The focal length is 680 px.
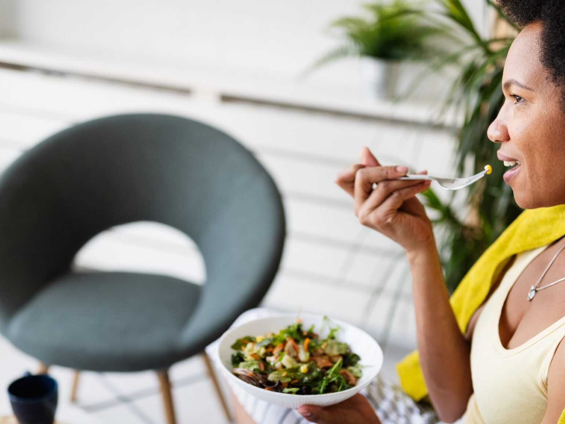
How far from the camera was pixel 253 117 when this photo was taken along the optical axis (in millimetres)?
2307

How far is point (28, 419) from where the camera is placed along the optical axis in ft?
3.47

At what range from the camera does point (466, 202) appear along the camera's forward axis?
1.76 m

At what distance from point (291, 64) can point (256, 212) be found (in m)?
0.93

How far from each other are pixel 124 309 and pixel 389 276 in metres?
1.02

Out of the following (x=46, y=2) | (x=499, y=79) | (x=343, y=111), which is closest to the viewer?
(x=499, y=79)

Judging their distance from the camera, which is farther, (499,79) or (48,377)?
(499,79)

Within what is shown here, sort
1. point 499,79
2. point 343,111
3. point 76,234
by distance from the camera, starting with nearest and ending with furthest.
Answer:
point 499,79, point 76,234, point 343,111

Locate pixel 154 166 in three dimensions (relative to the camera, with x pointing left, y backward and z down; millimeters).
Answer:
(353, -1879, -124)

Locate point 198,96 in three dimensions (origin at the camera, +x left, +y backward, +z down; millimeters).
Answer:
(291, -2347, -397)

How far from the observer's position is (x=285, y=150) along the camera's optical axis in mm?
2302

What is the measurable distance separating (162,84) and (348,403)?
1.68 metres

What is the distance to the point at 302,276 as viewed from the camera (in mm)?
2452

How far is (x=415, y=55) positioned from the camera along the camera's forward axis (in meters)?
2.15

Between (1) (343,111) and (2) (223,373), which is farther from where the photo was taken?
(1) (343,111)

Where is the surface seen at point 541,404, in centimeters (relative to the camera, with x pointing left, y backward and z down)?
(-35, -91, 26)

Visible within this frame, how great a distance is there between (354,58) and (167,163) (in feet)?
2.77

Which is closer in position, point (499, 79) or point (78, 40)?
point (499, 79)

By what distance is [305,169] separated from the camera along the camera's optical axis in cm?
229

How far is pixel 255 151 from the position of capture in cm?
235

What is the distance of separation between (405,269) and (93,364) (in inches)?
42.2

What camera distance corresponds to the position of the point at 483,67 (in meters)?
1.57

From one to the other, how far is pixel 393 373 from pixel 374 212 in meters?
1.30
